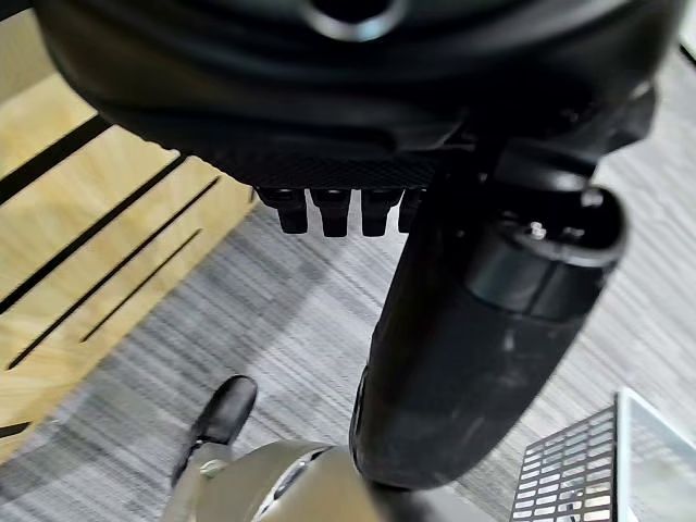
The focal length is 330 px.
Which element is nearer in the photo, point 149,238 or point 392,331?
point 392,331

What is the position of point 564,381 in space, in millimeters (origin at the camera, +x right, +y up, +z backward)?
(529, -284, -872)

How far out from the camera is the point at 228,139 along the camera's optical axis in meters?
0.058

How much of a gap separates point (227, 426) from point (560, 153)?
25.15 inches

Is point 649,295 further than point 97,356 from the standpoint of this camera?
Yes

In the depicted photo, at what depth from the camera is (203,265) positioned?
2.102ft

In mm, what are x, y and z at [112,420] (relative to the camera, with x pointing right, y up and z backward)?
(-412, -241, -538)

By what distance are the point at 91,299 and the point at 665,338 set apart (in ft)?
4.895

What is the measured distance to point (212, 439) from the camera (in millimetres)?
547

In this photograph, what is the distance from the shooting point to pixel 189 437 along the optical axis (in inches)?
22.26

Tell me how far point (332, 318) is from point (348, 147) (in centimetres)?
66.1

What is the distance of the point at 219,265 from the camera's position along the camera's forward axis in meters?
0.651

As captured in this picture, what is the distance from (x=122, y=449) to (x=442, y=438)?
66.1 centimetres

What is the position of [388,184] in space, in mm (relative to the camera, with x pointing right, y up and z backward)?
(6, 22, -80)

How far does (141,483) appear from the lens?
53.1cm

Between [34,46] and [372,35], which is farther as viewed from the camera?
[34,46]

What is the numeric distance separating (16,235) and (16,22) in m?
0.141

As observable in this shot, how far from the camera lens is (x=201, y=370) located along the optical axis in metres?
0.596

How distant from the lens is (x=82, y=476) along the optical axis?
0.509 m

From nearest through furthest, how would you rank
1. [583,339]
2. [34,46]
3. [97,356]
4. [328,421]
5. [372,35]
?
1. [372,35]
2. [34,46]
3. [97,356]
4. [328,421]
5. [583,339]

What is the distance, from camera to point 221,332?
62.2 centimetres

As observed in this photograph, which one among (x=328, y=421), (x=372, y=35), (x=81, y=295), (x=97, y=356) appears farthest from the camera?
(x=328, y=421)

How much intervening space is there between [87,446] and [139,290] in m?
0.299
